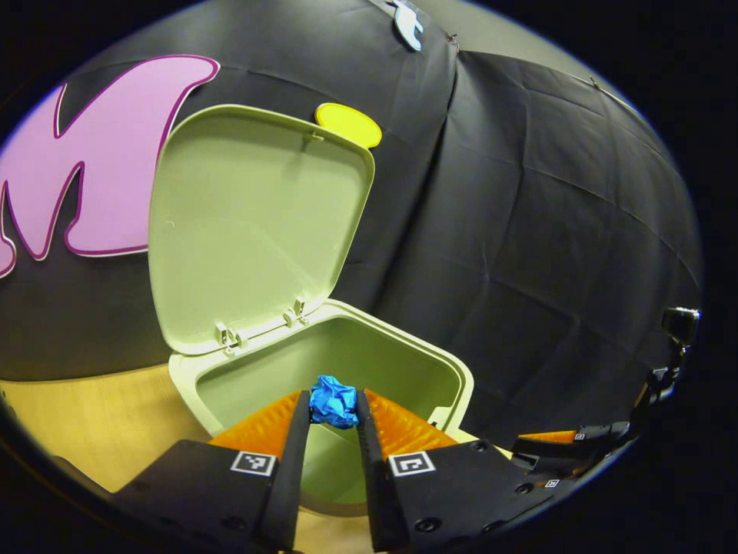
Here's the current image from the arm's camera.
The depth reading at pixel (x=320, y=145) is 16 cm.
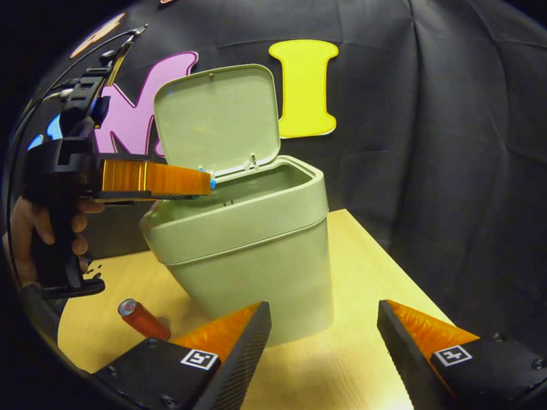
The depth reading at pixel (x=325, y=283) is 25 cm.
